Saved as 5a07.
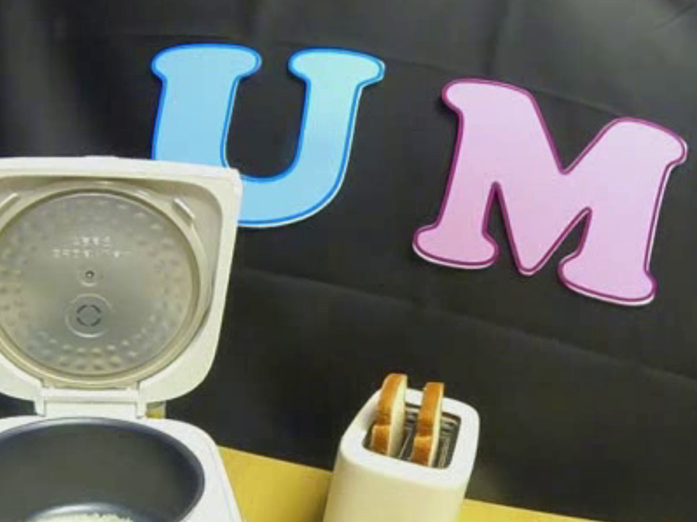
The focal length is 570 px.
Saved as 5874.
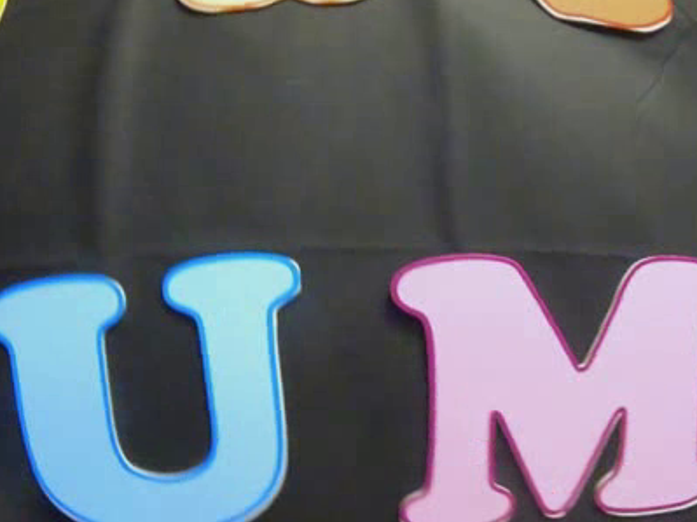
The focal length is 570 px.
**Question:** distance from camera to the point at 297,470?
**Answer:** It's roughly 47.6cm from the lens.

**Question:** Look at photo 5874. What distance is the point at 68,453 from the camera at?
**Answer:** The depth is 47.3cm.

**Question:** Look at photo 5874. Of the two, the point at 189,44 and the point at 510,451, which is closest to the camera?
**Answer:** The point at 510,451 is closer.

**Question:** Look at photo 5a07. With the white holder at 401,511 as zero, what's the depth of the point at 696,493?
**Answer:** 26.0cm.

